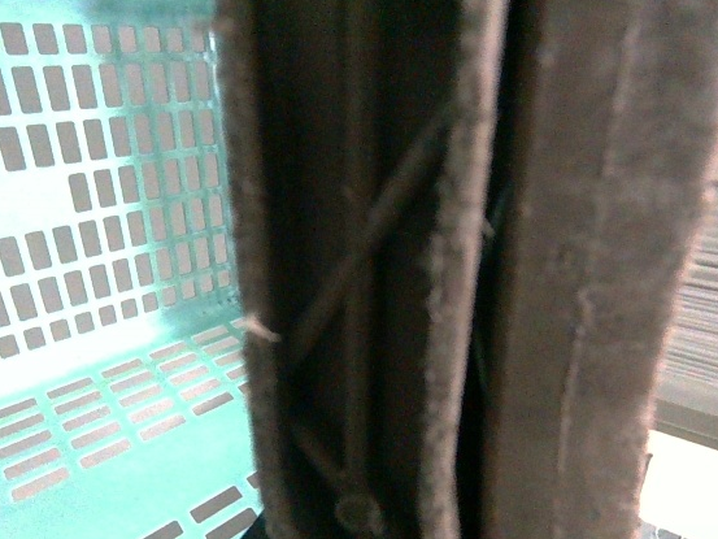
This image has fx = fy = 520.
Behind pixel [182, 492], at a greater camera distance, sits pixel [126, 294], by 6.3 cm.
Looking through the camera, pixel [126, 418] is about 27.3 cm away.
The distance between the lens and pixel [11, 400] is 27.6 cm.
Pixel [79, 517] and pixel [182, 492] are 4.5 cm apart.
